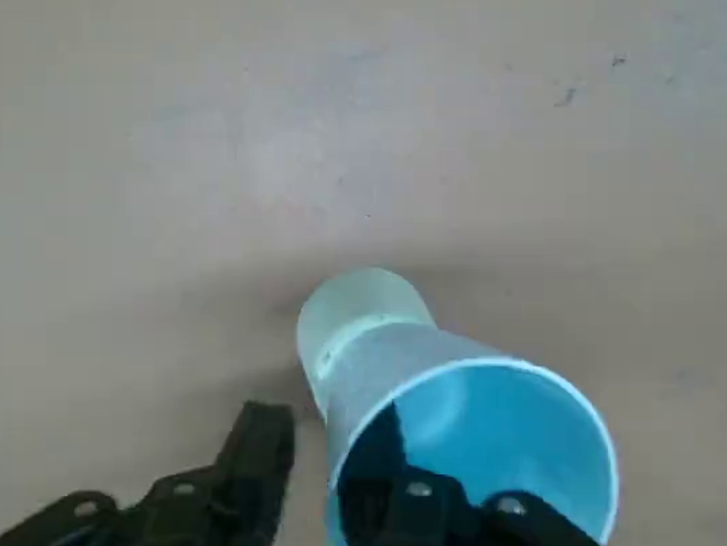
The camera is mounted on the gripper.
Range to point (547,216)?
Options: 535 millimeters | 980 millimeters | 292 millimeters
292 millimeters
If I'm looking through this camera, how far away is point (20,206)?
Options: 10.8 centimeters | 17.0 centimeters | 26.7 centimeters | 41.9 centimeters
26.7 centimeters
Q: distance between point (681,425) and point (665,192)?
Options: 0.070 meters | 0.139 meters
0.139 meters
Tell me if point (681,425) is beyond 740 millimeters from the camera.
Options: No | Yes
No
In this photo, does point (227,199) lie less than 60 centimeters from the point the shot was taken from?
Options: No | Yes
Yes
